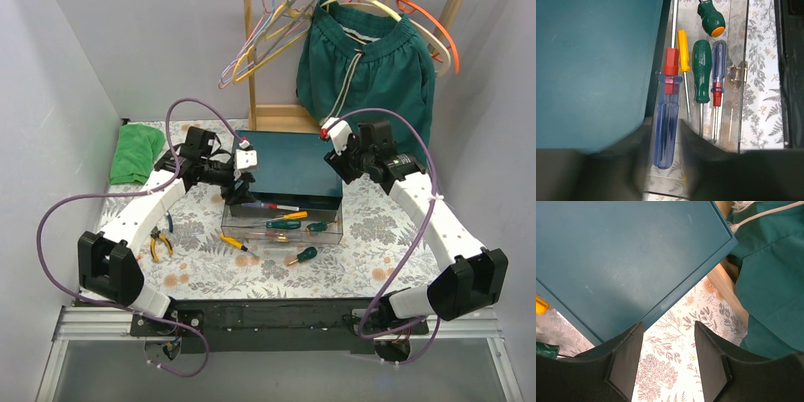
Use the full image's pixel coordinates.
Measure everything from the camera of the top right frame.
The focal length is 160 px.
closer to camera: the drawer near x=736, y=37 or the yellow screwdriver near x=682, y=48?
the yellow screwdriver
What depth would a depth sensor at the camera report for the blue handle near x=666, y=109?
139mm
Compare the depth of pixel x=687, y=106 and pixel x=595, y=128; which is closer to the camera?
pixel x=595, y=128
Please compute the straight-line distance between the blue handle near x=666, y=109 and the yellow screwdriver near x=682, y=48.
153mm
